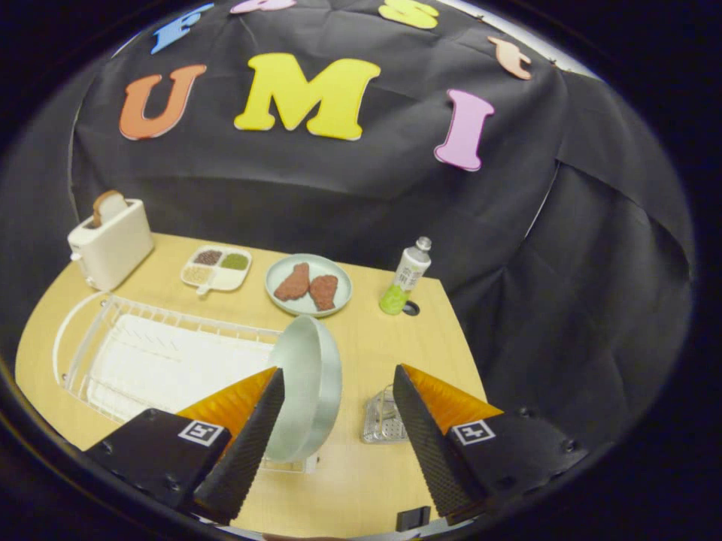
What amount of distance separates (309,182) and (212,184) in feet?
0.945

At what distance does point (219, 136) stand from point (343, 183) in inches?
15.19

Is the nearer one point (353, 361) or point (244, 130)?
point (353, 361)

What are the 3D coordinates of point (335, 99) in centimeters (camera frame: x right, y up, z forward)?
(-5.0, 49.7, 45.7)

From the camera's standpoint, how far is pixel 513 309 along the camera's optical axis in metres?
0.774

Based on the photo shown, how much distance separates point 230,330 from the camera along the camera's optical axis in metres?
0.387

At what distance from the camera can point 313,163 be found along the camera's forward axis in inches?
22.56

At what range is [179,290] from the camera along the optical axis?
43.7 centimetres

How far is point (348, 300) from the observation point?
0.517 meters

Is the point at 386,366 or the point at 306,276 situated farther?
the point at 306,276

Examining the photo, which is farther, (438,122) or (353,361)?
(438,122)

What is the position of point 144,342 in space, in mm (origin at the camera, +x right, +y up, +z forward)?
(-386, -148, 283)

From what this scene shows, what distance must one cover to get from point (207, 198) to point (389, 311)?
0.627 metres

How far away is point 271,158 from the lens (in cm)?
54.5

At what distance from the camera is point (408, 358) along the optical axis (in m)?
0.451

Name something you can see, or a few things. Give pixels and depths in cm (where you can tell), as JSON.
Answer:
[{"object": "dish rack", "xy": [154, 361], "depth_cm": 26.5}, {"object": "plate", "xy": [307, 388]}]

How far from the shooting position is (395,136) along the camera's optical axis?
21.35 inches

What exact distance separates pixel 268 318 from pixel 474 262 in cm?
73.1
